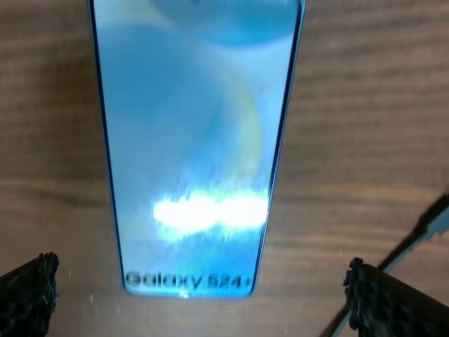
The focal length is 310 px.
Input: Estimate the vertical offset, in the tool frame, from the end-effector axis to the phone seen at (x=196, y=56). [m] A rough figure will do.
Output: In the wrist view, the vertical jog that puts the tool tip in line with the phone is 0.06 m up.
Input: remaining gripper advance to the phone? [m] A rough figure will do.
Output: Along where the gripper points, the separation between its tips and the phone is 0.05 m.
